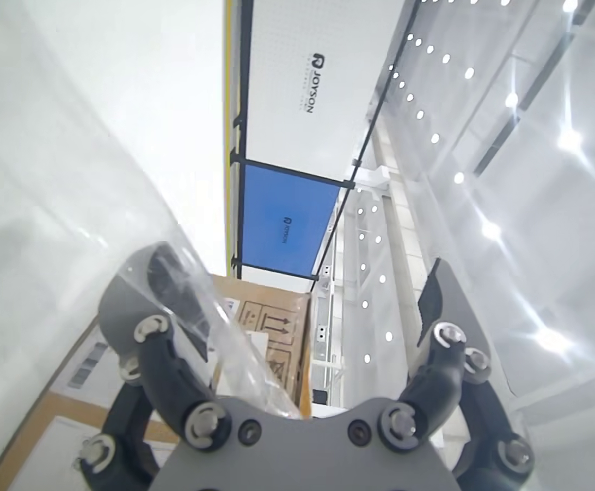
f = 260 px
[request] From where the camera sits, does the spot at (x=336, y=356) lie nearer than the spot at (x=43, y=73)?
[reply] Nope
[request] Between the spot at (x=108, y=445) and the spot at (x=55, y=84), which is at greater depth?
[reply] spot at (x=55, y=84)
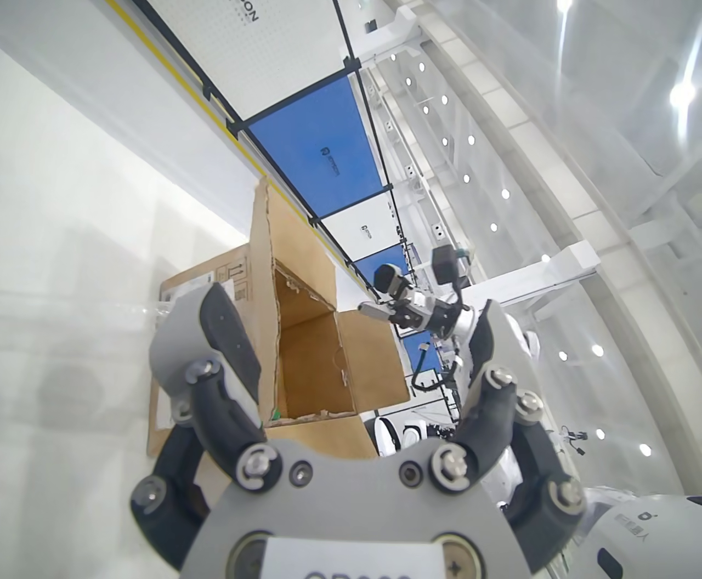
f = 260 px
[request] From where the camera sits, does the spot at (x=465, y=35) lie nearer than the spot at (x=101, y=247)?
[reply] Nope
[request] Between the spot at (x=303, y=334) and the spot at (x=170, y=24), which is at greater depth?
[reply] spot at (x=170, y=24)
